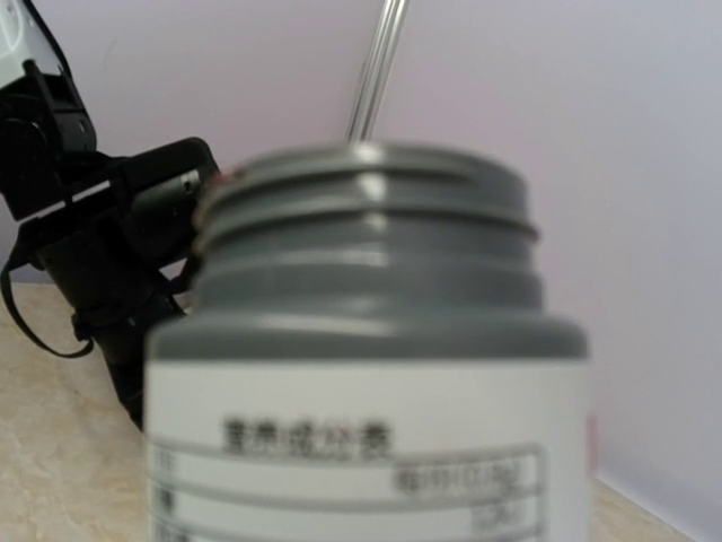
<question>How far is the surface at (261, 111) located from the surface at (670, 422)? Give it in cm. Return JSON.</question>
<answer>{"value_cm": 67.1}</answer>
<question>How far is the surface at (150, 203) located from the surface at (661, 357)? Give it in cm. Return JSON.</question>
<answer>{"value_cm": 51.8}</answer>
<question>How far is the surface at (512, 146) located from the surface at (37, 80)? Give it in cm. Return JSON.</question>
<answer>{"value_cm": 57.7}</answer>
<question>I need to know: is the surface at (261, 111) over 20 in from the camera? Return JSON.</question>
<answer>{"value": true}</answer>
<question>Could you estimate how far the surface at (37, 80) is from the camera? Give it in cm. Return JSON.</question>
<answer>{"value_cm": 28.7}</answer>
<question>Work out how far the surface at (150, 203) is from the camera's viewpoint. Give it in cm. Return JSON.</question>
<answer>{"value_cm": 32.4}</answer>
